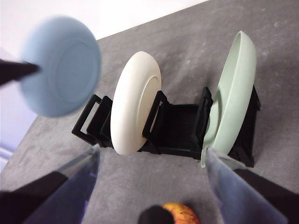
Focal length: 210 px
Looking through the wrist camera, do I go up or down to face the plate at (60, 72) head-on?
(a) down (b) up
(b)
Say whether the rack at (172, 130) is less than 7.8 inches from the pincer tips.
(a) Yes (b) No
(b)
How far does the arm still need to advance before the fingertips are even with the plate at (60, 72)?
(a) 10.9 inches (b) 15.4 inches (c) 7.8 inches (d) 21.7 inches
(c)
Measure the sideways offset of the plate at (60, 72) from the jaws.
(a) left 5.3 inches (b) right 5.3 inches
(a)
